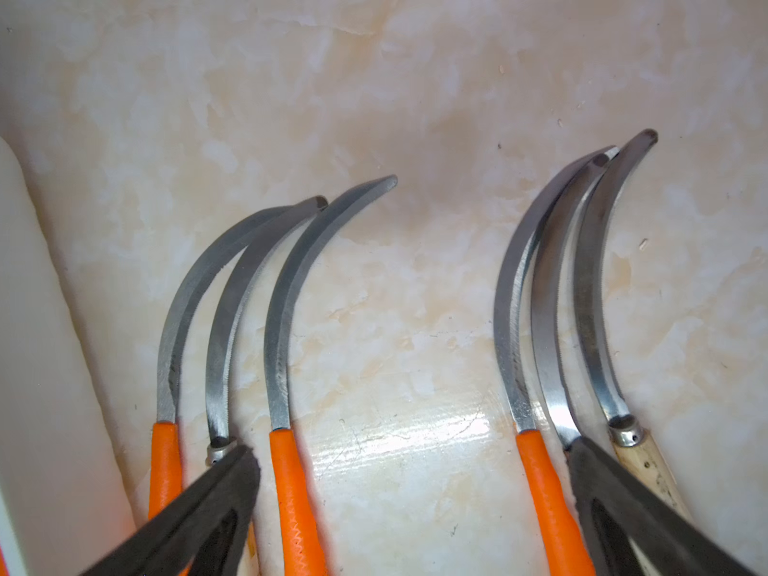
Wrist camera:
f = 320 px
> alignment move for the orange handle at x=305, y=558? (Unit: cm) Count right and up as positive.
(-7.0, -15.1)
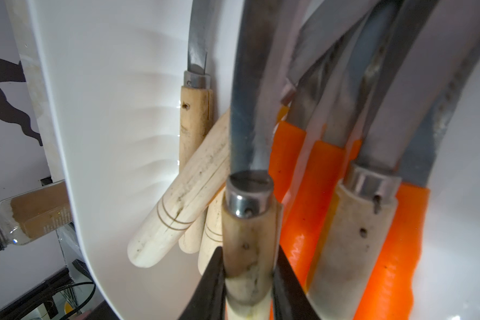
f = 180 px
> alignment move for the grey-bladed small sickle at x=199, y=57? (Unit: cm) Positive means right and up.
(-3.2, 8.7)
